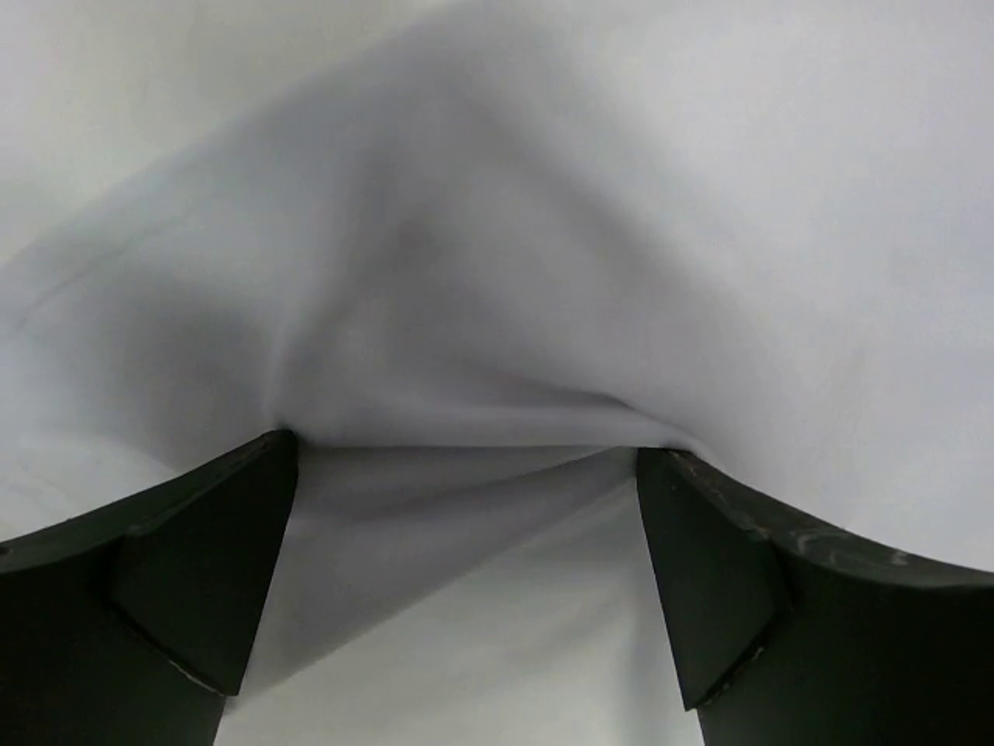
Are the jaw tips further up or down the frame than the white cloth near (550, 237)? Down
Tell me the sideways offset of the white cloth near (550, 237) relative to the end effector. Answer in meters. 0.019 meters to the right
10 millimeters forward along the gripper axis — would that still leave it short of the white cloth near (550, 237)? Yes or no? Yes
